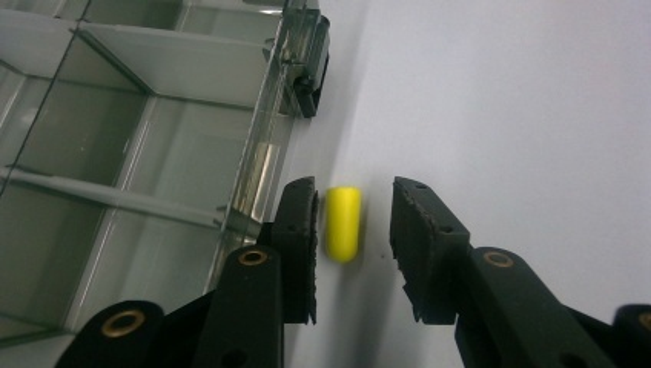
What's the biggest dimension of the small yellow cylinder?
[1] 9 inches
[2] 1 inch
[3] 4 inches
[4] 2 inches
[2]
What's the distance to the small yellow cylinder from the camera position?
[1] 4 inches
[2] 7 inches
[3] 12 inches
[1]
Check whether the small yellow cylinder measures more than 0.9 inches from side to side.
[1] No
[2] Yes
[1]
